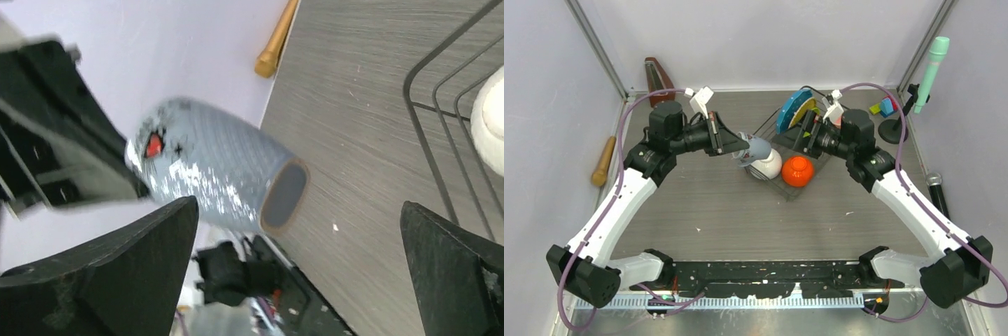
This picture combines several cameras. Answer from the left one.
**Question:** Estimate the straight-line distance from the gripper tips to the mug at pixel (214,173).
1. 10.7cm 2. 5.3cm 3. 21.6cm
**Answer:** 2

